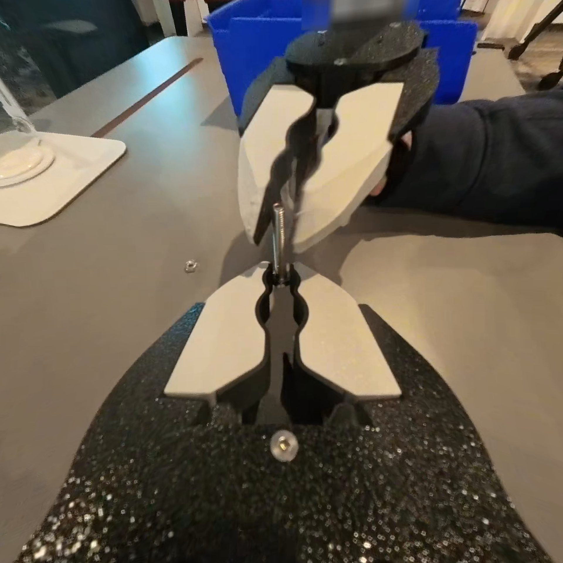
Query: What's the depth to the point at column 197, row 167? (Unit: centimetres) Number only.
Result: 29.0
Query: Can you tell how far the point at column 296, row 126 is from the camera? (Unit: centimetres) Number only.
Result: 11.4
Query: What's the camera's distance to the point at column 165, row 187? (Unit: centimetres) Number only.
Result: 27.1
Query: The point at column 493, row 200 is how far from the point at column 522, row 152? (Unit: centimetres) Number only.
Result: 3.8
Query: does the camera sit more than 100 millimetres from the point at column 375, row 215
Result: yes
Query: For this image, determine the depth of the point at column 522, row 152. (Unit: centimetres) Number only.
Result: 18.8
